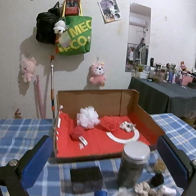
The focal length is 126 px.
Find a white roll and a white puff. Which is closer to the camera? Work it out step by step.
White roll: pixel (169, 191), depth ≈ 22.2 cm
White puff: pixel (88, 117), depth ≈ 48.1 cm
Comparison: 22.2 < 48.1
Closer: white roll
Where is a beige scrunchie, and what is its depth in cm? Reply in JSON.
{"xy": [148, 193], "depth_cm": 22.8}
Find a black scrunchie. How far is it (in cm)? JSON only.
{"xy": [158, 180], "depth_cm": 25.0}
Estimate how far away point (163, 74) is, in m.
1.326
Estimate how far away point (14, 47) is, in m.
1.008
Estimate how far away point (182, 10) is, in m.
1.271
